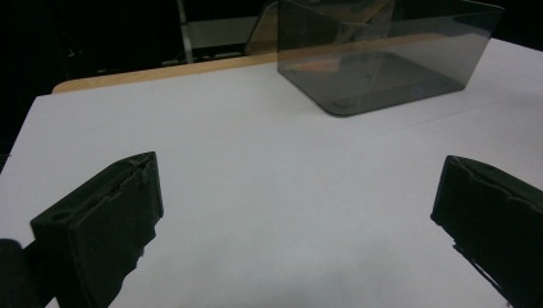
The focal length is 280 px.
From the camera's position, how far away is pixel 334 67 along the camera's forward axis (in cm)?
28.1

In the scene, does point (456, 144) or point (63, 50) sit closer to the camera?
point (456, 144)

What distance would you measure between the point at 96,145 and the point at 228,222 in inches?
6.38

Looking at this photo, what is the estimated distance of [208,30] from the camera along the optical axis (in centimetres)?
158.8

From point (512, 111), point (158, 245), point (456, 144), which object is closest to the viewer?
point (158, 245)

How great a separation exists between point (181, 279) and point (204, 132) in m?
0.154

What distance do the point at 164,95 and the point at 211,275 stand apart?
251mm

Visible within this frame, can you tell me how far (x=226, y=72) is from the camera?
1.328 feet

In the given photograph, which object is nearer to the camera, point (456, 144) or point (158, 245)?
point (158, 245)

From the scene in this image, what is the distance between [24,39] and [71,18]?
51.3 centimetres

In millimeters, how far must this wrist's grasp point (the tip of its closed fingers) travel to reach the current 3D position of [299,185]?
115

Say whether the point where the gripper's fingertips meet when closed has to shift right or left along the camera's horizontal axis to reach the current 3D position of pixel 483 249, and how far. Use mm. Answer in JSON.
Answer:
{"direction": "right", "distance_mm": 45}

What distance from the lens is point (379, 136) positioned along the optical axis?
0.925 feet

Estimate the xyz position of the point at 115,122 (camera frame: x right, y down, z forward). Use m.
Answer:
(-0.165, -0.033, 0.294)

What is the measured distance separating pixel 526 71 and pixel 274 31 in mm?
398

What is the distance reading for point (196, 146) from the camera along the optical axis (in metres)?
0.263

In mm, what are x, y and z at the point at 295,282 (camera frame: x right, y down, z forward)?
(15, 76, 162)

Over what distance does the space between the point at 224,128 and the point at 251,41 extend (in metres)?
0.245

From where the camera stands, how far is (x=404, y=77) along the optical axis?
30.8 cm

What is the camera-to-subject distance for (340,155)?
0.840ft

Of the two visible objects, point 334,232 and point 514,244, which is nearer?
point 514,244

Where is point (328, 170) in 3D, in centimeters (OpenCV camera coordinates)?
(5.0, 1.4, 24.1)

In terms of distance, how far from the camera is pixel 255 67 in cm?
42.5

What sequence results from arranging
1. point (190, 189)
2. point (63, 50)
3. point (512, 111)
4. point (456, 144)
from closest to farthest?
point (190, 189)
point (456, 144)
point (512, 111)
point (63, 50)

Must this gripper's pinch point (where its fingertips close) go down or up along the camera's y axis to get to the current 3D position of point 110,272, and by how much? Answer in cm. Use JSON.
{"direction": "down", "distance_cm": 2.0}

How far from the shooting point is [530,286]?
0.061 metres

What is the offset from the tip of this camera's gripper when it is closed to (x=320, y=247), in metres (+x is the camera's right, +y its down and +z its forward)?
(0.022, 0.054, 0.068)
